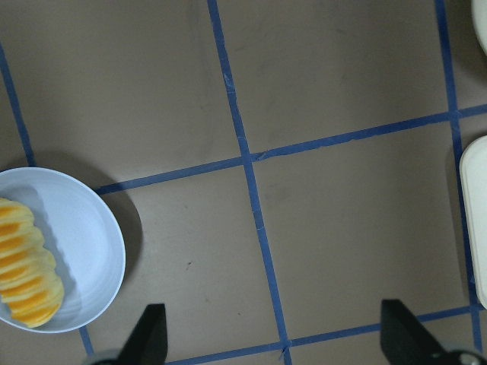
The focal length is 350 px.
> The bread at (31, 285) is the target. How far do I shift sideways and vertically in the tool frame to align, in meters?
0.250 meters left, then 0.082 meters down
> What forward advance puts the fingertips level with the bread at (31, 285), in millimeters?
223 millimeters
